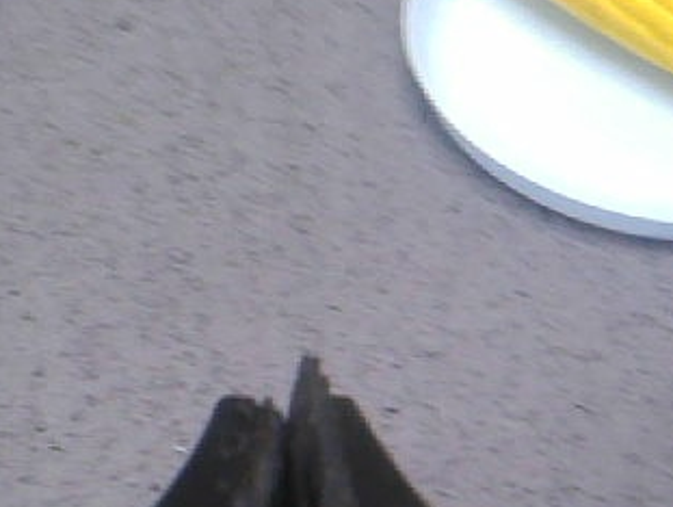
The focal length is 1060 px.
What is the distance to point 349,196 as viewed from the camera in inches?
14.45

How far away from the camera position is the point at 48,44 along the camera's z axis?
0.42 m

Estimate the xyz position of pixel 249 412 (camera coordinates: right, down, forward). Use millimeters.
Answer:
(-10, 18, 117)

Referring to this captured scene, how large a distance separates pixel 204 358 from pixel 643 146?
0.17 m

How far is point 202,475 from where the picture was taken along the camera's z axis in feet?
0.33

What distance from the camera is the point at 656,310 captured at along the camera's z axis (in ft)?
1.10

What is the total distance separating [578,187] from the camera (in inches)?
14.27

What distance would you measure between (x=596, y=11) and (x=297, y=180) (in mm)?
125

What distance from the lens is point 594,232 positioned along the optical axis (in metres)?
0.36

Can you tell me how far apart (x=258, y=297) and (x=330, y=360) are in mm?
33

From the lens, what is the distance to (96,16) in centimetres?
43.0

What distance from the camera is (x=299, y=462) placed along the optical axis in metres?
0.11

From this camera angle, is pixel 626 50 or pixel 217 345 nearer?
pixel 217 345

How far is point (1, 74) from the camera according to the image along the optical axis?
408 millimetres

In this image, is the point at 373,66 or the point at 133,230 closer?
the point at 133,230

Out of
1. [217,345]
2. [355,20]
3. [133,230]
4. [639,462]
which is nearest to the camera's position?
[639,462]

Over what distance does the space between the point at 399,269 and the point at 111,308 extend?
0.308 ft

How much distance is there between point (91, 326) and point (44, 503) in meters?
0.06

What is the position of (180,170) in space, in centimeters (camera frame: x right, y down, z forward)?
(-5.6, -3.0, 37.5)

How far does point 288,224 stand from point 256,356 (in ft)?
0.17

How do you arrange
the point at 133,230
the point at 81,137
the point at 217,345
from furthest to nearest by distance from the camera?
the point at 81,137 > the point at 133,230 > the point at 217,345

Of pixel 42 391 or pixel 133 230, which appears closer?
pixel 42 391

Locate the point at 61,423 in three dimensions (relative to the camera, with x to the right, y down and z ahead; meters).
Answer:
(-0.081, 0.050, 0.312)
